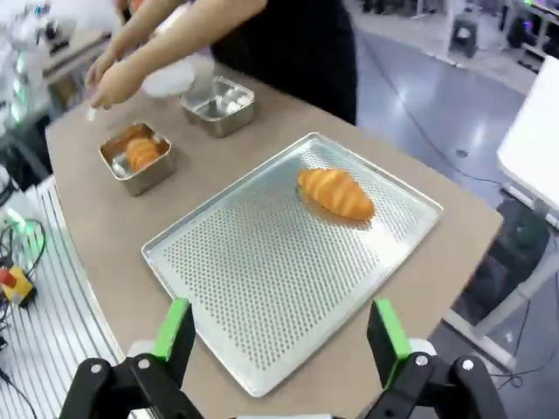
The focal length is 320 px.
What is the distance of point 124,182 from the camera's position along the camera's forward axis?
541mm

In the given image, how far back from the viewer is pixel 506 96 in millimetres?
2280

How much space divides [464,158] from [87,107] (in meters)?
2.070

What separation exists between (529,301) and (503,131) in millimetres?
1466

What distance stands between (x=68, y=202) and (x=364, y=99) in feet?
7.324

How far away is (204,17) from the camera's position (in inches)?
18.62

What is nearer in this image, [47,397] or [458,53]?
[47,397]

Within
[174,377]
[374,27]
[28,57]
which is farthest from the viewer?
[374,27]

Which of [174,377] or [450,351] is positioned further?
[450,351]

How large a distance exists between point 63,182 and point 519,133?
1.134 metres

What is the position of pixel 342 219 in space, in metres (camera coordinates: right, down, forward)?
(0.100, 0.006, 0.496)

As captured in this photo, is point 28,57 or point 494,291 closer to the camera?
point 494,291

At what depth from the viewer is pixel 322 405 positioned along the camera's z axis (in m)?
0.328

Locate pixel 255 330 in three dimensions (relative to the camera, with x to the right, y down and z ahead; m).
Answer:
(-0.033, 0.151, 0.397)

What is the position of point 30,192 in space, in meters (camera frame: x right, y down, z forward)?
(-0.876, -0.081, 0.859)

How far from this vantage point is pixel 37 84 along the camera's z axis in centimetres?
129.3

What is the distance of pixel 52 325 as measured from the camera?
1.846ft

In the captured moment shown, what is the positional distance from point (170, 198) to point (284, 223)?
22.7 centimetres

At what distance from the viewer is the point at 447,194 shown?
508mm

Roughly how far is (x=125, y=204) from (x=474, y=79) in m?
3.170

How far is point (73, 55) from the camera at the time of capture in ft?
4.640

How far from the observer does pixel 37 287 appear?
631 millimetres

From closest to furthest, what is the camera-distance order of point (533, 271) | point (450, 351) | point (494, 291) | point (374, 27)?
point (533, 271), point (450, 351), point (494, 291), point (374, 27)
